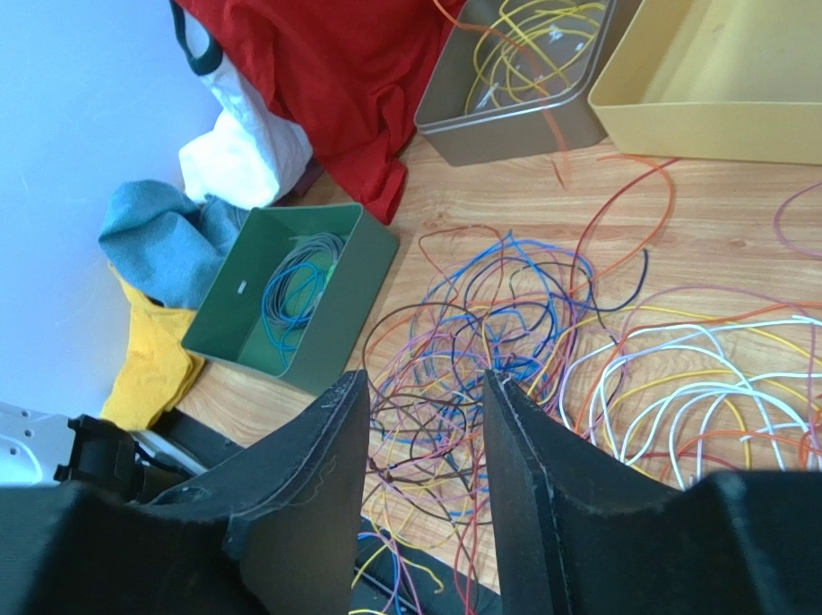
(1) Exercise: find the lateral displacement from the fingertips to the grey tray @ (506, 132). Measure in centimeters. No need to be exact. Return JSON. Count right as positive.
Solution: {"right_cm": 7}
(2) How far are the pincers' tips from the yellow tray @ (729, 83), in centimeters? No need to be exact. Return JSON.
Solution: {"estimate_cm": 41}
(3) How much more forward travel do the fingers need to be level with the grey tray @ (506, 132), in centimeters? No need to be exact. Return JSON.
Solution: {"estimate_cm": 37}
